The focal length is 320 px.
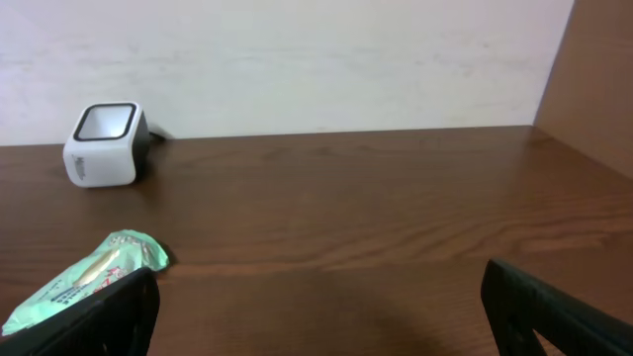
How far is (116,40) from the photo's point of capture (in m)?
0.500

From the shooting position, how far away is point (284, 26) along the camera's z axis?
514 mm

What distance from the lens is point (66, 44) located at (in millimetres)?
496

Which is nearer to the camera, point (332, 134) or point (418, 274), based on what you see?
point (418, 274)

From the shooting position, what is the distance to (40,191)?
43.9cm

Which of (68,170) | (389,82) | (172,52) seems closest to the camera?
(68,170)

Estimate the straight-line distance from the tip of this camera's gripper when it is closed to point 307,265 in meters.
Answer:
0.241

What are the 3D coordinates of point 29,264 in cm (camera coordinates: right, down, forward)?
(-29.0, 9.0, 32.4)

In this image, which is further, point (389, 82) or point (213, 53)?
point (389, 82)

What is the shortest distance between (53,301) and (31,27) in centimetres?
45.4

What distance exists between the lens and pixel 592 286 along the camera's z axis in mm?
309

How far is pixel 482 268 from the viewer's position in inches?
12.91

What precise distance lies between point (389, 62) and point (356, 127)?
128mm

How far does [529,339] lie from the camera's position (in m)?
0.081

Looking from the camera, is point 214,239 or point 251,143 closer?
point 214,239

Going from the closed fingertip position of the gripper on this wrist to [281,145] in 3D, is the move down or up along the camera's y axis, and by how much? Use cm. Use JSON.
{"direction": "up", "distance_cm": 8.9}

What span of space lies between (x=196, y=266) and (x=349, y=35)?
0.425 metres

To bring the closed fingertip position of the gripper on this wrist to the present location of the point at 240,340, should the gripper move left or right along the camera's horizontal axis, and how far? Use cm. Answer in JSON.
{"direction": "left", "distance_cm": 5.9}

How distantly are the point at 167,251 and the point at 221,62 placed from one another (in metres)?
0.330

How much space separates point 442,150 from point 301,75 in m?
0.280

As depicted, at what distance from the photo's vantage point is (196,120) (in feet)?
1.892

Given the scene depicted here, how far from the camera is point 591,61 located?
0.522 m

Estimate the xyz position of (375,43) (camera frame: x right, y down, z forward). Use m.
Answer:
(0.104, -0.226, 0.542)

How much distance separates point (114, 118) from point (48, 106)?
17.2 cm

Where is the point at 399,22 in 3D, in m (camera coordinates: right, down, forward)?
(0.141, -0.255, 0.529)

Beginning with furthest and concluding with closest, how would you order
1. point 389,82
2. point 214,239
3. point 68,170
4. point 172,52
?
point 389,82 > point 172,52 > point 68,170 > point 214,239

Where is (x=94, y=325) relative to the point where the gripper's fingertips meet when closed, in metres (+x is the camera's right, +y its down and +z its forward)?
(-0.047, -0.003, -0.027)
